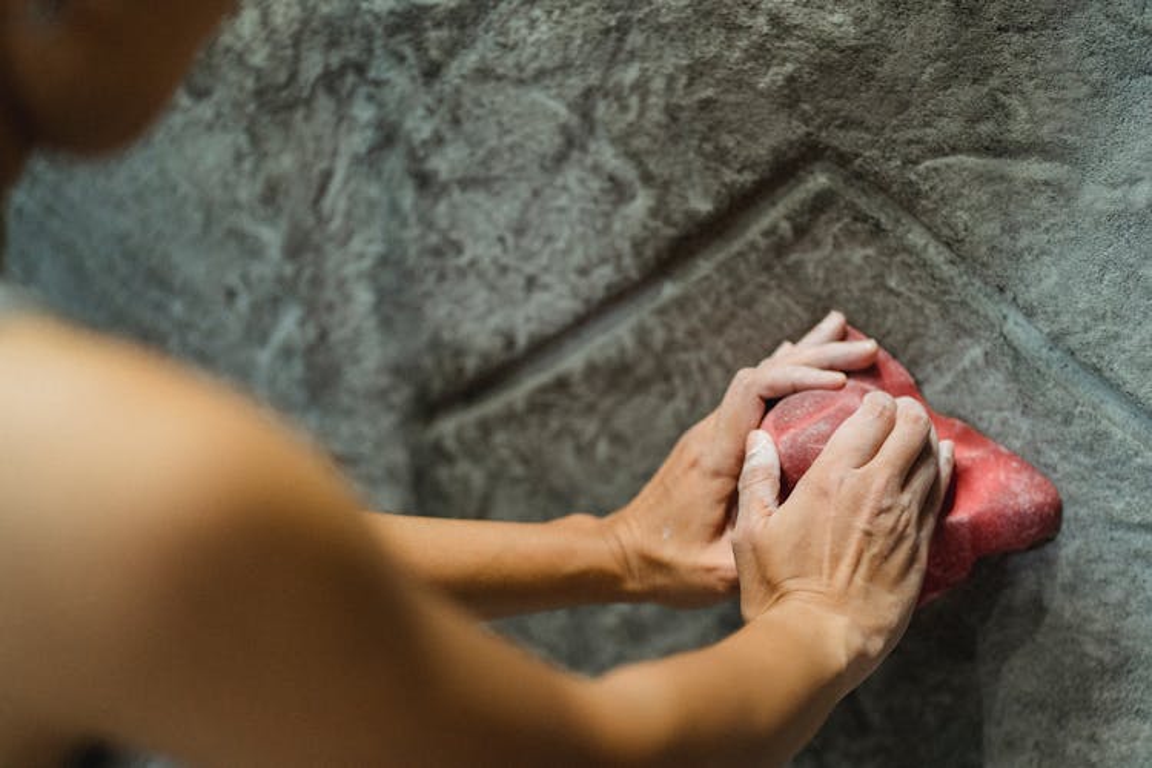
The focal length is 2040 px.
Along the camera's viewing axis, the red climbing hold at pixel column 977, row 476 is 1.26 meters out.
